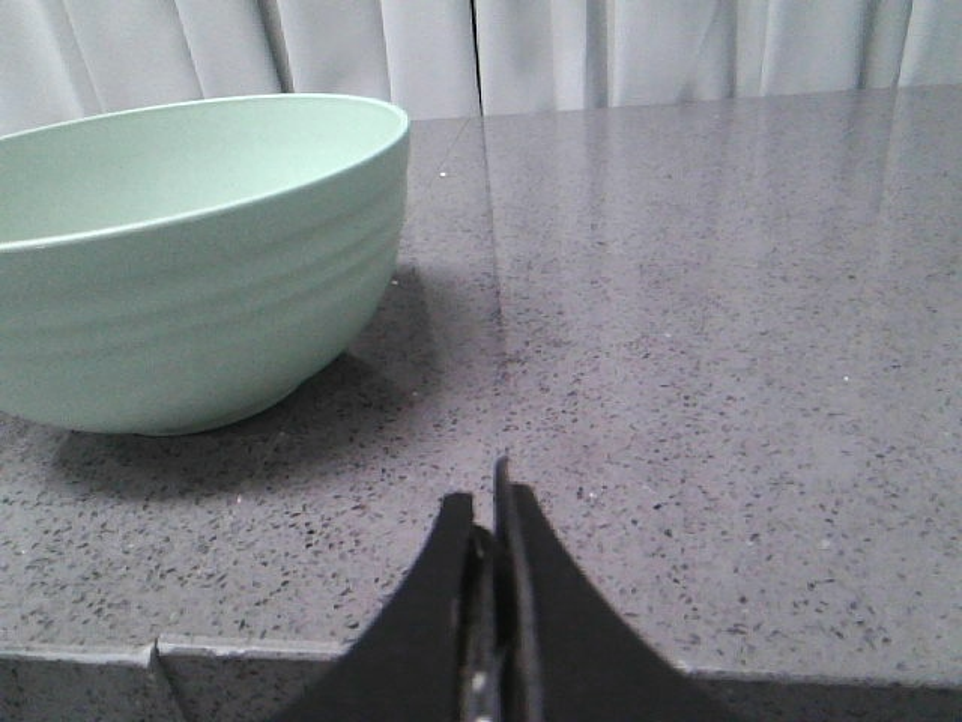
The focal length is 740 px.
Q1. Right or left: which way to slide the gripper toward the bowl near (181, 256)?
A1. Left.

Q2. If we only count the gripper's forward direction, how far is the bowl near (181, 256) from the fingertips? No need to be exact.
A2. 10 cm.

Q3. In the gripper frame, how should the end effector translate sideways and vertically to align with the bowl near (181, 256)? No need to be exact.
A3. Left 8 cm, up 2 cm.

